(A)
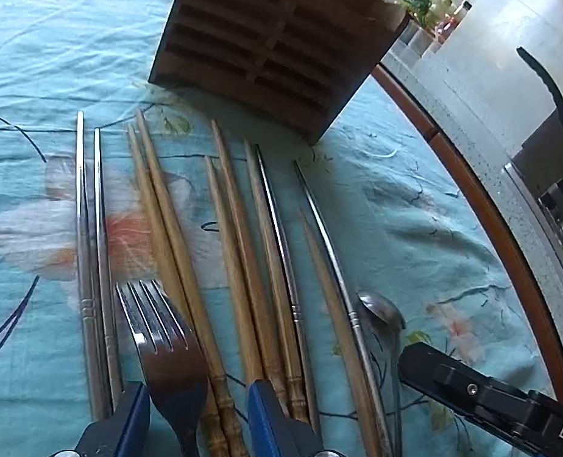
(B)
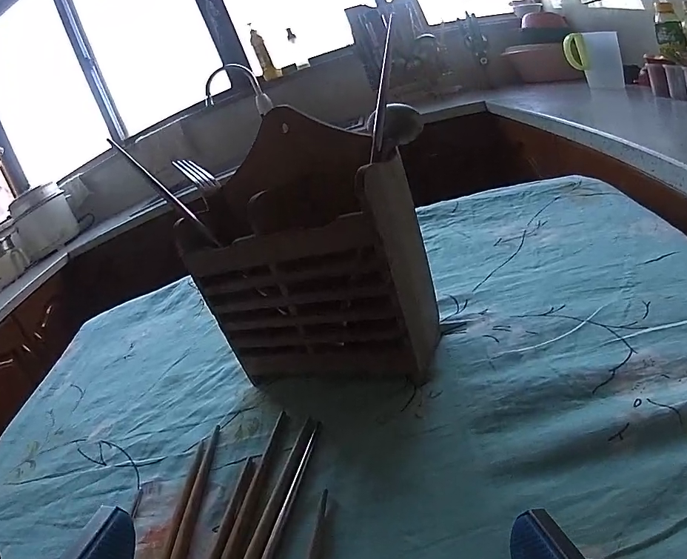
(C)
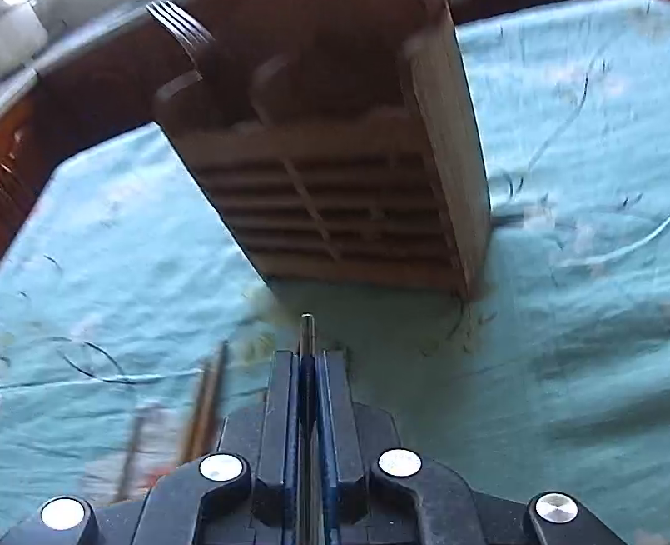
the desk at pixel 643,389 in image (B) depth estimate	21.0 centimetres
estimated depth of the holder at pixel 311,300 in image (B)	28.1 centimetres
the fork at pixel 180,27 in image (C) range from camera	26.4 centimetres
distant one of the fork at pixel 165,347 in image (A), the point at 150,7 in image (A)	the point at 150,7 in image (A)
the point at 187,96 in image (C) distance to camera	25.5 centimetres
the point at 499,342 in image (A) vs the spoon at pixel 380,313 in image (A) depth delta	8.8 centimetres
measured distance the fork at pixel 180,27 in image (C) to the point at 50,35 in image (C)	184.8 centimetres
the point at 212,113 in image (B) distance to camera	171.7 centimetres
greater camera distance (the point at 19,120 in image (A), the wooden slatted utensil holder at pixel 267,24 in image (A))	the wooden slatted utensil holder at pixel 267,24 in image (A)
